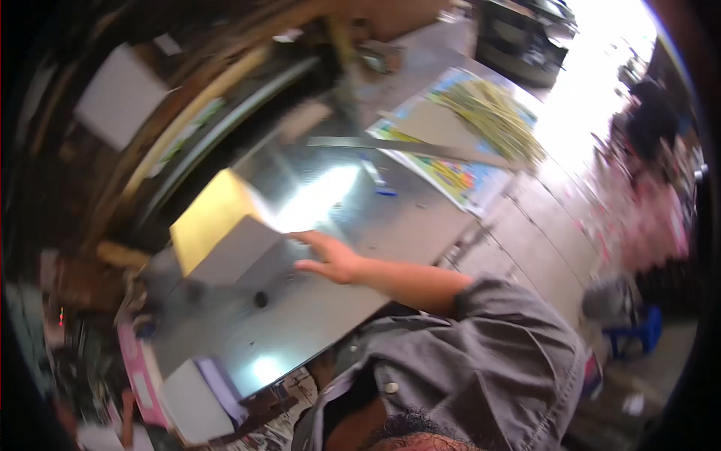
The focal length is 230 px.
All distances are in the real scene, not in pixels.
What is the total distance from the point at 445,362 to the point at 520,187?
4.417 feet

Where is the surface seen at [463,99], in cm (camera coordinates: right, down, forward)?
(30.2, -35.0, 52.4)

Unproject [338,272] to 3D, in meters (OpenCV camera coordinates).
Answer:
(-0.029, 0.082, 0.405)

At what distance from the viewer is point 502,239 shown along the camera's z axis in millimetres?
1073

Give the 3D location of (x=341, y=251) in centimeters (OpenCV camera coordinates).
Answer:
(-2.4, 4.8, 44.3)

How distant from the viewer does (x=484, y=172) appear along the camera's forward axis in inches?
18.69

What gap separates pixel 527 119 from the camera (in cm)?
46.9

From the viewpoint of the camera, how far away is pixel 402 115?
1.853ft

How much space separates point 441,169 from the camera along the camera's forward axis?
51.1cm

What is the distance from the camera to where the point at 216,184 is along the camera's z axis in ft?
1.494

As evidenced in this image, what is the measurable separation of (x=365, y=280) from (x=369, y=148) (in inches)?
13.46

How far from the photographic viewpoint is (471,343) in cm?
19.2

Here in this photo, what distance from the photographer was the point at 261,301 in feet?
1.666

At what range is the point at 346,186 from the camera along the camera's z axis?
938 mm
